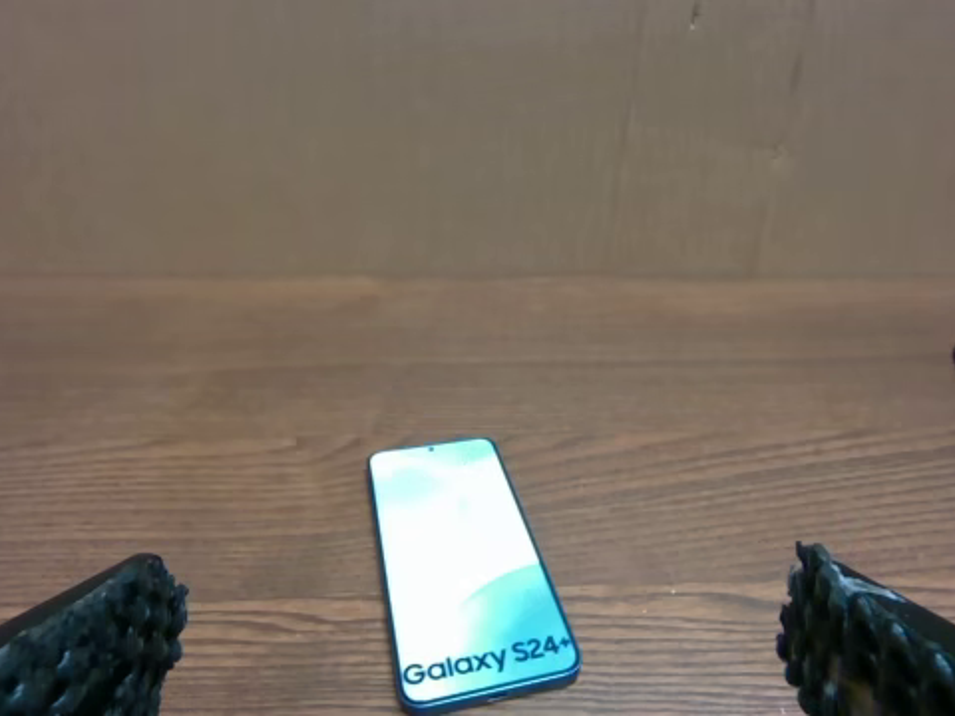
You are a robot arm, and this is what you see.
Question: The gripper should point straight at the phone at (480, 633). How far must it move in each in-plane direction? Report lengths in centimetres. Use signs: + is right and down.
Answer: [-0.3, +15.2]

Question: How far does the hand have to reach forward to get level with the phone at (480, 633)? Report lengths in centimetres.
Answer: 12.3

